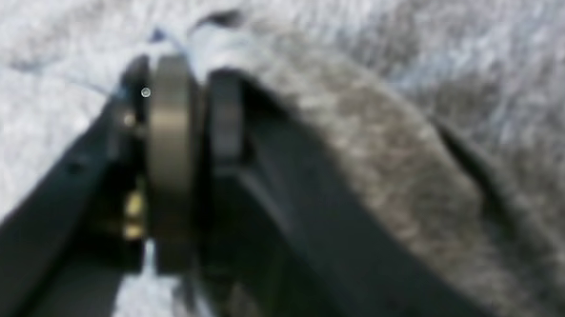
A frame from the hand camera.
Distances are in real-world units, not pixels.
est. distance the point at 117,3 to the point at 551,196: 15.0 cm.
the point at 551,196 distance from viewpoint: 14.8 cm.
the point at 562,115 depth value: 15.1 cm.
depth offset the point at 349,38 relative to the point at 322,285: 10.1 cm.
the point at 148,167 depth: 9.0 cm.
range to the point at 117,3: 18.6 cm.
